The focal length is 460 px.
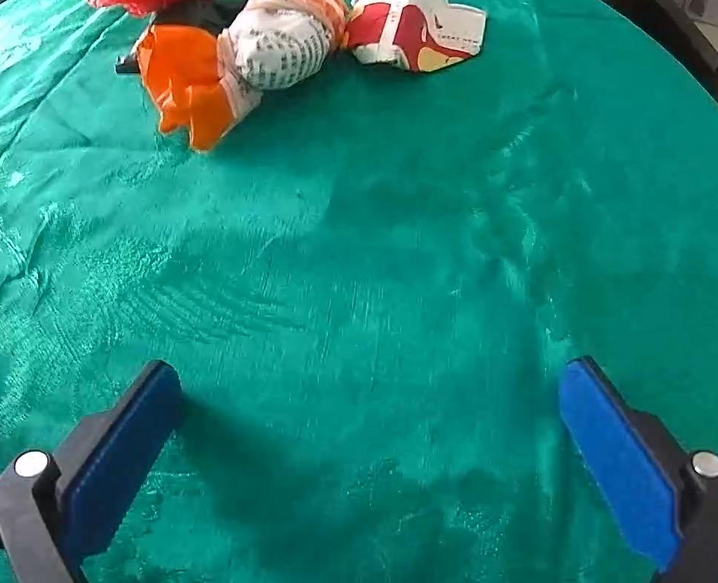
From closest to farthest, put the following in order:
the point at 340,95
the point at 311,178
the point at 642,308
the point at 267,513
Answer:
the point at 267,513
the point at 642,308
the point at 311,178
the point at 340,95

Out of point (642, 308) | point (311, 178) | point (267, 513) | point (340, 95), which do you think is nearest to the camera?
point (267, 513)

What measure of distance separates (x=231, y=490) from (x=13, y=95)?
246 mm

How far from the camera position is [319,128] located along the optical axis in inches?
6.25

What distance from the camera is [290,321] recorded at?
0.123 m

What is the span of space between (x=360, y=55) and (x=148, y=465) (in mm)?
158

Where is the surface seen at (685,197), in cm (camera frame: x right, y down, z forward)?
(12.4, -3.2, 13.9)

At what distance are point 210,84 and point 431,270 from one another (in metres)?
0.099

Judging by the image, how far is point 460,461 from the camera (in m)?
0.103

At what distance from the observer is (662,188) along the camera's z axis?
0.141 metres

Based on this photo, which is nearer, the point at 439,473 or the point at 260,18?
the point at 439,473

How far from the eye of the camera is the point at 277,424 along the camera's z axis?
109mm

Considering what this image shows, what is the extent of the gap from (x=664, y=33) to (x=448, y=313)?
2.592 feet

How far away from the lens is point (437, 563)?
91 mm

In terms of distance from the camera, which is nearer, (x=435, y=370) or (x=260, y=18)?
(x=435, y=370)

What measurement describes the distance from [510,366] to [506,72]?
5.15 inches

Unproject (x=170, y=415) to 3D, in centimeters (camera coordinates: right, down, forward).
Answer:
(-4.7, 3.2, 10.5)

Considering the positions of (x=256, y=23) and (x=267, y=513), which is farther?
(x=256, y=23)

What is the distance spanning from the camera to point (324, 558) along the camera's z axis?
93mm

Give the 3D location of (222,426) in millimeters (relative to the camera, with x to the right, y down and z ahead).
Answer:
(-34, 35, 109)

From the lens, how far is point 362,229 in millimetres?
136

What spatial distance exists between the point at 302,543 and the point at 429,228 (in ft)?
0.309

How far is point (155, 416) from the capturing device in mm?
97
